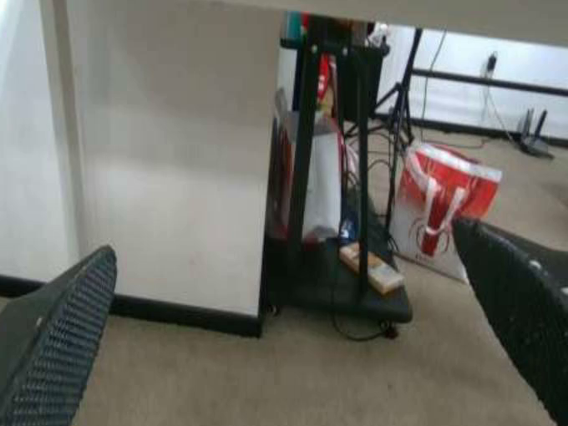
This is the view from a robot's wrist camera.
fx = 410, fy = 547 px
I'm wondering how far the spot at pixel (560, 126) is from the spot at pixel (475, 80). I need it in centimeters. 81.6 cm
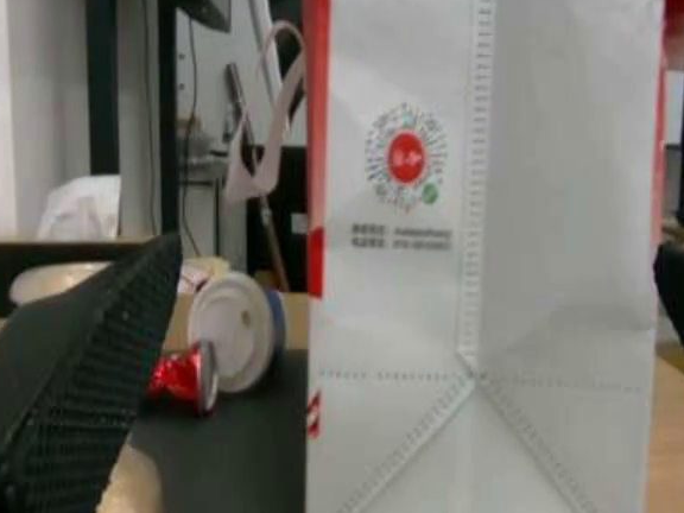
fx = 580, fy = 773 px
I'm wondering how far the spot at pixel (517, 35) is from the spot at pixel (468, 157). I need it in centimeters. 5.3 cm
